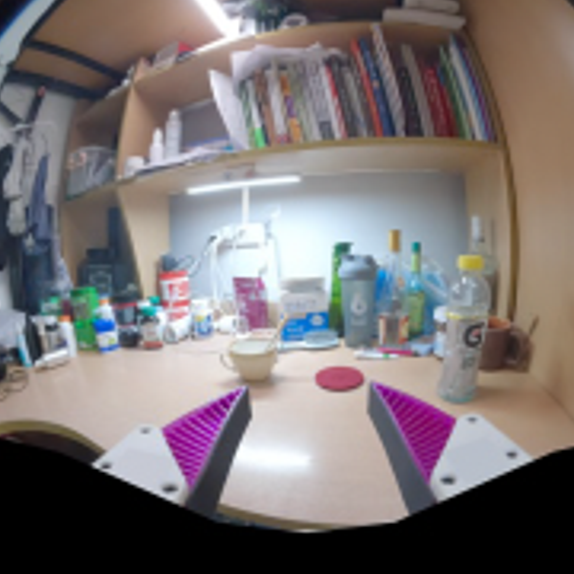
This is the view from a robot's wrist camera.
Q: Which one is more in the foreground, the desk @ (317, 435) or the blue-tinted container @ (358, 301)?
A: The desk.
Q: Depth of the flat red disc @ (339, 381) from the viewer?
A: About 19.6 inches.
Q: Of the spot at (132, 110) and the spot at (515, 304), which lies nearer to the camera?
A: The spot at (515, 304).
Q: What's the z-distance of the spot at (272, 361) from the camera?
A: About 20.5 inches.
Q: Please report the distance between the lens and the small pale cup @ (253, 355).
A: About 19.3 inches.
